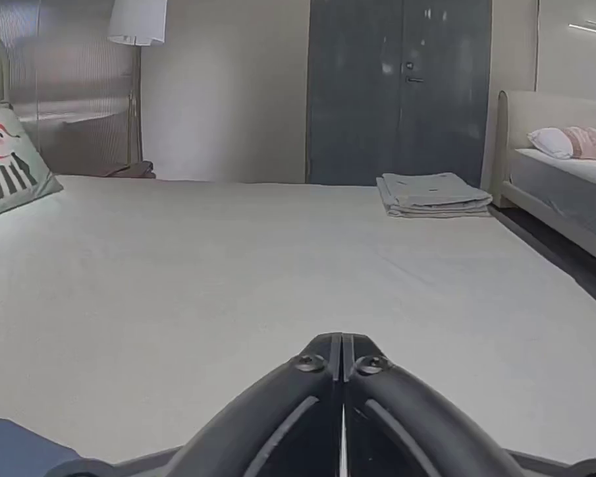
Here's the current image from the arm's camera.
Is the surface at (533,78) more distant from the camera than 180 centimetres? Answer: yep
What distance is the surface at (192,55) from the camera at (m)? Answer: 2.600 metres
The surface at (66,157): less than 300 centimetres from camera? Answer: yep
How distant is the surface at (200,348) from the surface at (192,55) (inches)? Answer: 106.5 inches
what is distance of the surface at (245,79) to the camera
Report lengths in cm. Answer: 264.3 centimetres
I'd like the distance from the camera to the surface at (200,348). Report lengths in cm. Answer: 48.3 centimetres
